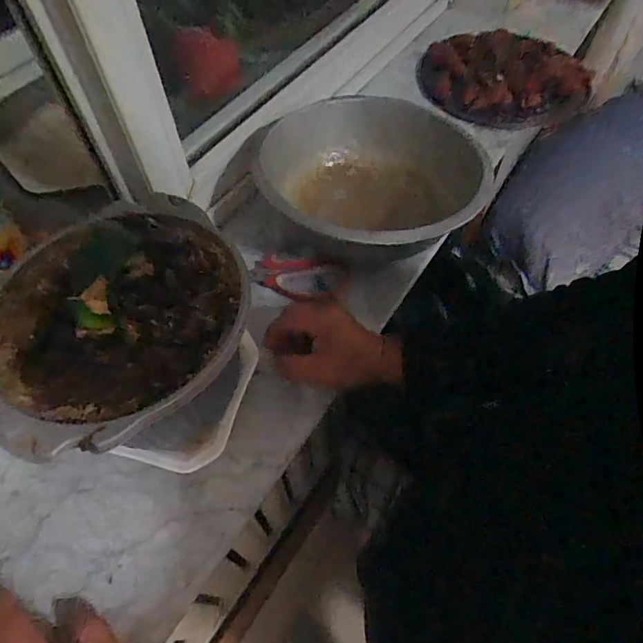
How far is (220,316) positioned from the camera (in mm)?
376

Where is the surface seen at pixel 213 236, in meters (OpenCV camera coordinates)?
(-0.092, -0.073, 0.409)

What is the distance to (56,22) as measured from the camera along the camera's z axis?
15.36 inches

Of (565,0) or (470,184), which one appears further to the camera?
(565,0)

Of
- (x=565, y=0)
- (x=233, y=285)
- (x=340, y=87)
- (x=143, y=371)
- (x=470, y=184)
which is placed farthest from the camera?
(x=565, y=0)

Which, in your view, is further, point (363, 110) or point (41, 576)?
point (363, 110)

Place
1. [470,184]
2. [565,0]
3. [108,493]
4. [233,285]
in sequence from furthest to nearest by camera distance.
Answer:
[565,0]
[470,184]
[108,493]
[233,285]

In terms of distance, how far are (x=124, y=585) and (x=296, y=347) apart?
0.819 ft

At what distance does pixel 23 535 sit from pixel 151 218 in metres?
0.304

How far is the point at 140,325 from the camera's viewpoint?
1.182 feet

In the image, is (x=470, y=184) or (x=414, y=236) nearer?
(x=414, y=236)

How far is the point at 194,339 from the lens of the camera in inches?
14.33

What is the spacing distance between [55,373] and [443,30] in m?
0.967

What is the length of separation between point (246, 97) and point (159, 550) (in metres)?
0.571

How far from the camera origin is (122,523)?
0.431 metres

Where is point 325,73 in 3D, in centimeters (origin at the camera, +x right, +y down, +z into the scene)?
(0.7, -38.1, 73.6)

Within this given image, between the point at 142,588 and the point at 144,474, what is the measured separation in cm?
9.5

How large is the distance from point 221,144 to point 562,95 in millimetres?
568

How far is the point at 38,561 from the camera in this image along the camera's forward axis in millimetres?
413

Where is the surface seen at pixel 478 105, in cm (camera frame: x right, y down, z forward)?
(24.9, -34.4, 76.2)

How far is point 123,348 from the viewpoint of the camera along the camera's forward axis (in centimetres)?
35.6

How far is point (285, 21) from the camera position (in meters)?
0.904

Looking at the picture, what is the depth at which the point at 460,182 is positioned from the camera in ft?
2.057
